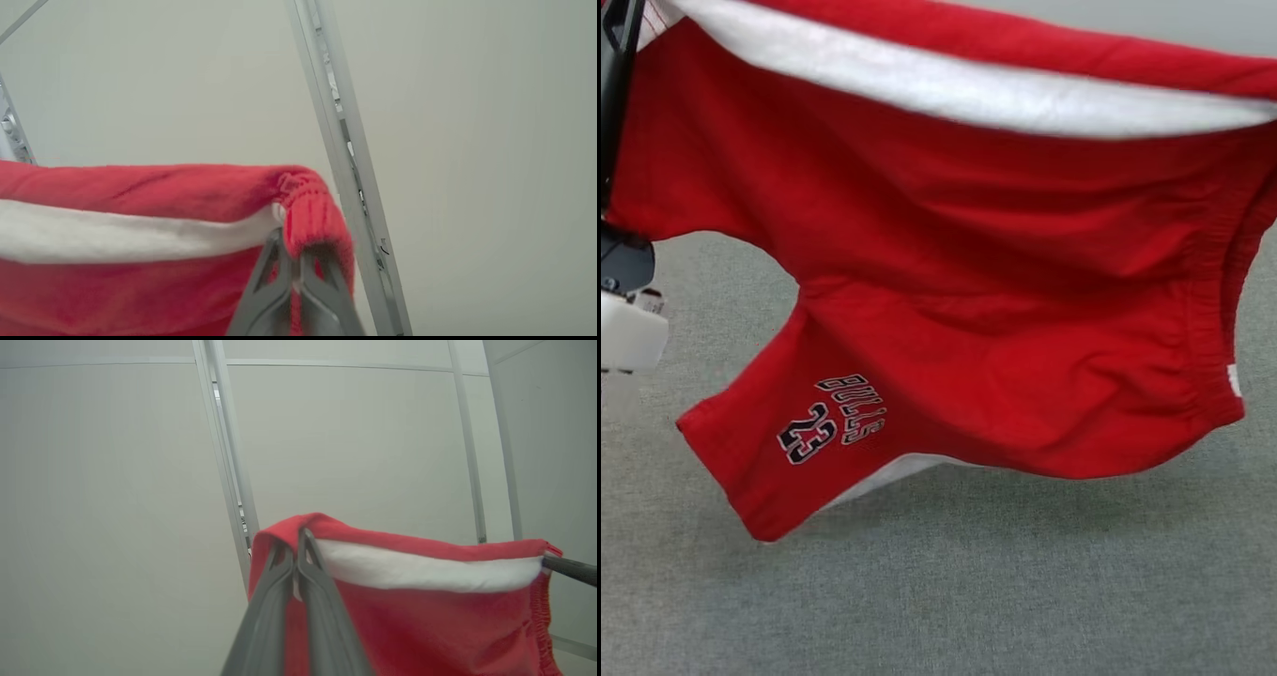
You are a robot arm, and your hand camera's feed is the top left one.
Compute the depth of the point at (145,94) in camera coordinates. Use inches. 34.2
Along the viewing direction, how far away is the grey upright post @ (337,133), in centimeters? 68.9
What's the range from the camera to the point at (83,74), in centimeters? 95.2
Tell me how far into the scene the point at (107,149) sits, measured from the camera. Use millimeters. 968
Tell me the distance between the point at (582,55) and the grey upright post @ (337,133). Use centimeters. 37.6
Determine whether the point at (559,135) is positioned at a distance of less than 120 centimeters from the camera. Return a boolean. True
